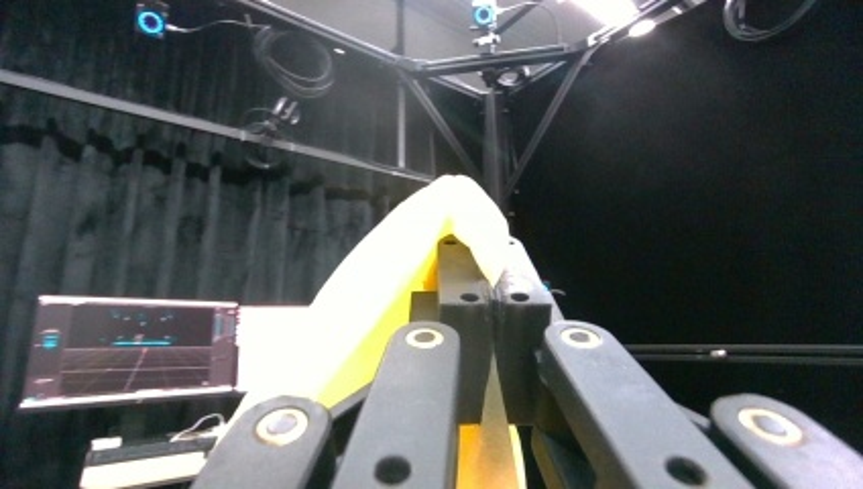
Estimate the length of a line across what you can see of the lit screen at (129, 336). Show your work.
Actual size ≈ 33.7 cm
Endpoints: (129, 300), (129, 400)
Size in the image = 400 − 300 = 100 px
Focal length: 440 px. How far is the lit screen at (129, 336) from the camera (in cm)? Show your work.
Depth = focal length × actual size / size in the image = 440 × 33.7 / 100 = 148.3 cm
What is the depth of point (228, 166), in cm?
203.3
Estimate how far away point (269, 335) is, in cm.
181.0
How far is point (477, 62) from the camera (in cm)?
160.4
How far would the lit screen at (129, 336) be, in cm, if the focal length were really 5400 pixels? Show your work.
Depth = focal length × actual size / size in the image = 5400 × 33.7 / 100 = 1819.8 cm
